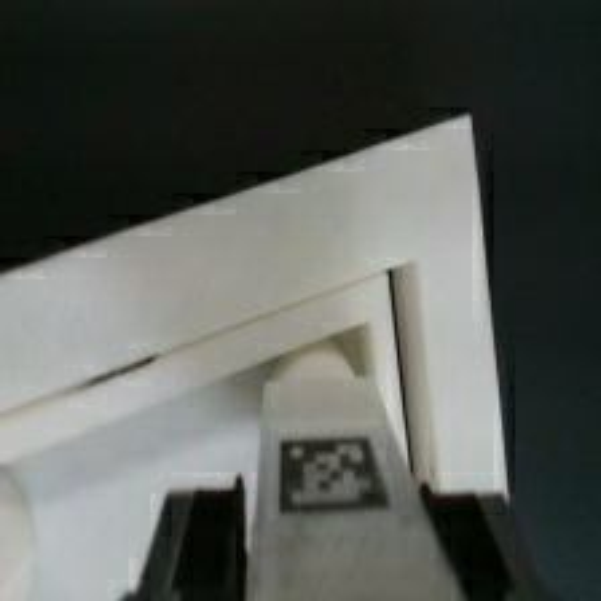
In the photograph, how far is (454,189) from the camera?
0.119m

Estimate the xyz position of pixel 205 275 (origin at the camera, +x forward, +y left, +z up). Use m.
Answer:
(0.115, 0.027, 0.003)

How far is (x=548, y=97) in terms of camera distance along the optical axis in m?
0.148

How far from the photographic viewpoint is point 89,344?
0.114 m

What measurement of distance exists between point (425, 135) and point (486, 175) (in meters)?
0.043

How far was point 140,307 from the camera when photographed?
0.115 metres

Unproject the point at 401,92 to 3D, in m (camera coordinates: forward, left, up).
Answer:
(0.145, -0.033, 0.039)

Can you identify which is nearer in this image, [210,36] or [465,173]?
[465,173]

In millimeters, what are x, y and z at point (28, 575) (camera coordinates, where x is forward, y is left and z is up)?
(141, 92, -52)

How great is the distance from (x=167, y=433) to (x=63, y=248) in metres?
0.049

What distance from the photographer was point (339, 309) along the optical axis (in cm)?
11.9

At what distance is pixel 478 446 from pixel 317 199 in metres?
0.062

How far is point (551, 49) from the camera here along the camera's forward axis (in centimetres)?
14.7

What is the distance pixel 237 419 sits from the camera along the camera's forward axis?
14.7cm

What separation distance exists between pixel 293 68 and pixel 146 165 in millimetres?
52

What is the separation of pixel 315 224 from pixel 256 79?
4.3 centimetres

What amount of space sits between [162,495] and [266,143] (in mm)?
77

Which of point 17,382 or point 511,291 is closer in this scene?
point 17,382

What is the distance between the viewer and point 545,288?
0.151 metres

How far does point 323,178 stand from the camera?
0.116m

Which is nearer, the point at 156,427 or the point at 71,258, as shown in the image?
the point at 71,258
